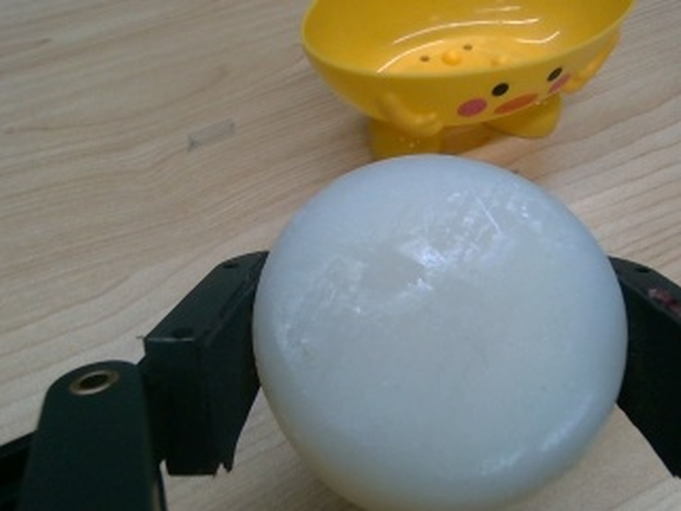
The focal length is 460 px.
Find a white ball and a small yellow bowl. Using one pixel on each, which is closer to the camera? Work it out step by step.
White ball: pixel (441, 331), depth ≈ 7.2 cm
Small yellow bowl: pixel (462, 39), depth ≈ 19.2 cm
Compare the depths: 7.2 < 19.2
Closer to the camera: white ball
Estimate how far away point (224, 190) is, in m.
0.19
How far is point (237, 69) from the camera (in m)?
0.22
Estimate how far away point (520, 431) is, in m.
0.07
